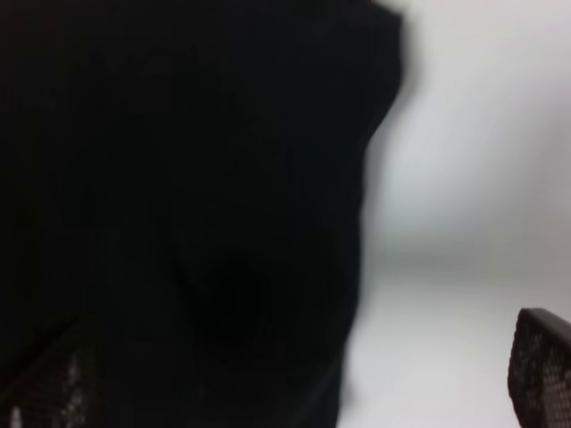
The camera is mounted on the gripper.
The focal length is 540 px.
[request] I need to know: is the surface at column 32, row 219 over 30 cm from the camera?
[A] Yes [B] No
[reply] B
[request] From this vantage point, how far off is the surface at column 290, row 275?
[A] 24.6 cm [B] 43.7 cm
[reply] A
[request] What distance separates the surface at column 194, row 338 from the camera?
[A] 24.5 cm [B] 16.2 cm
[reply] A
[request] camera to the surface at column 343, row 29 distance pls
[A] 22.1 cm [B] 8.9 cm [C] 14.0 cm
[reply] A
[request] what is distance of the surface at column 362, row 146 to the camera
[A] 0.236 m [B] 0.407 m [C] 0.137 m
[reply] A
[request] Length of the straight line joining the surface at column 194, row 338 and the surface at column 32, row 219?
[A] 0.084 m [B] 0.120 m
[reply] A
